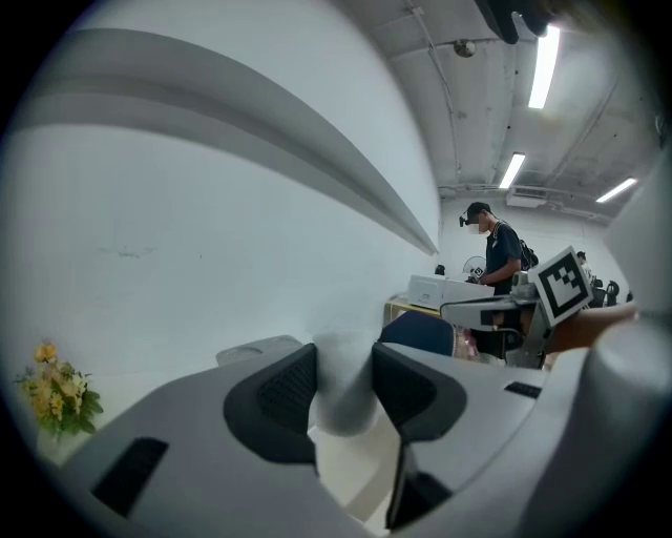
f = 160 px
How far is the surface at (459,194) from where the picture was taken?
Options: 1.811 m | 3.295 m
3.295 m
How far is the surface at (327,133) located from the surface at (433,305)?
Options: 1.252 m | 1.813 m
1.252 m
Estimate how far from the lens the surface at (433,305) is.
Options: 0.579 m | 1.098 m
1.098 m
What distance separates the surface at (294,125) from the camera?
Options: 0.174 m | 0.391 m | 0.261 m | 0.587 m
0.391 m
Would you say the surface at (203,342) is behind the surface at (327,133), depth-wise, from the camera's view?
Options: No | Yes
No
Estimate depth: the surface at (349,200).
Options: 0.752 m | 0.403 m
0.752 m
From the camera, how far is the surface at (221,255)?
Options: 0.353 m | 0.561 m
0.353 m
